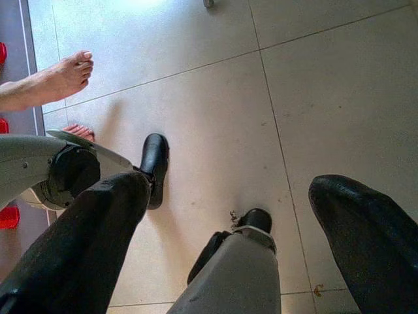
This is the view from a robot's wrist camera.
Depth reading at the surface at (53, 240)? 6.1 centimeters.
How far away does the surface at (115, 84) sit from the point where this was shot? 73.0 centimeters.
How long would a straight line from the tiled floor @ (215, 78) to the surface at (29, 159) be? 47.2 centimeters.
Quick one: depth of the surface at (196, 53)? 66.8 centimeters.
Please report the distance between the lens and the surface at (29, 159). 27.6 centimeters.
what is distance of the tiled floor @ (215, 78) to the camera 65.4 centimeters.
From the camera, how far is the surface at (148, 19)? 70.9 centimeters.
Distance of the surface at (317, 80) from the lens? 59.4 centimeters.
